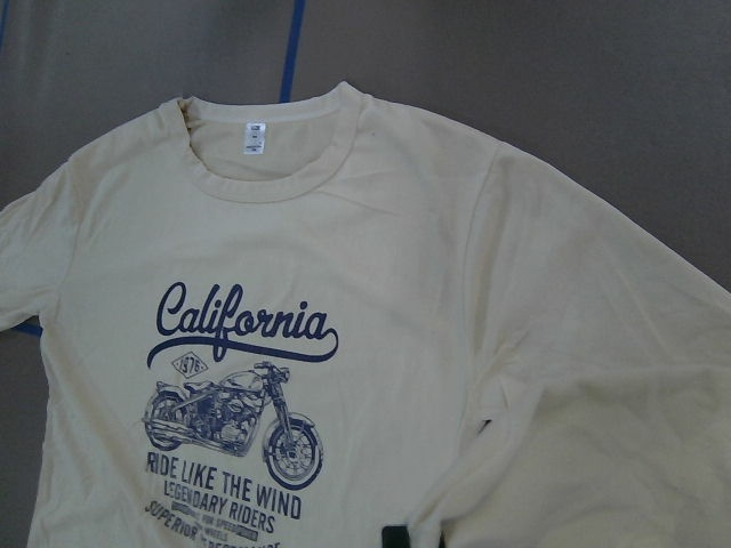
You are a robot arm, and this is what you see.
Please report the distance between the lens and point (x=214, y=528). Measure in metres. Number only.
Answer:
0.423
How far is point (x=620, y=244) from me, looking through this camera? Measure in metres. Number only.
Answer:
0.324
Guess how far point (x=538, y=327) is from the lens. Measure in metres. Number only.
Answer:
0.333
